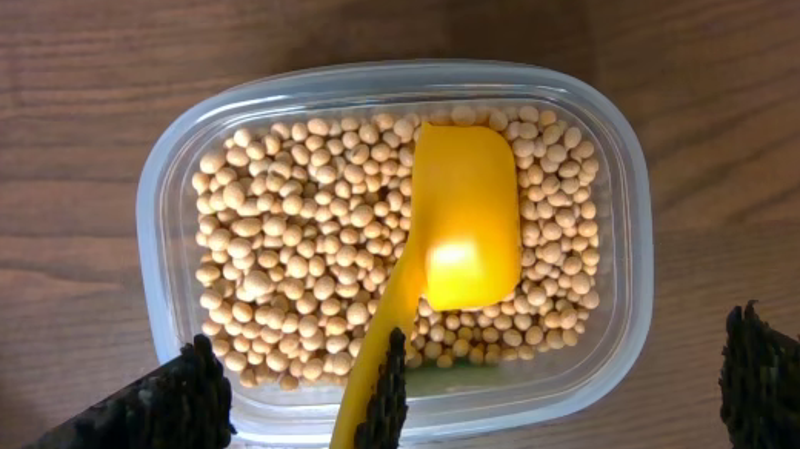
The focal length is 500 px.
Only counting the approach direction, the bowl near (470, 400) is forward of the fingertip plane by 52 millimeters.
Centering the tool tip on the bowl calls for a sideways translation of 3 millimeters to the right.
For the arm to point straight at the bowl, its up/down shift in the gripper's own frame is 59 millimeters down.
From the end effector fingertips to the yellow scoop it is 58 millimeters.
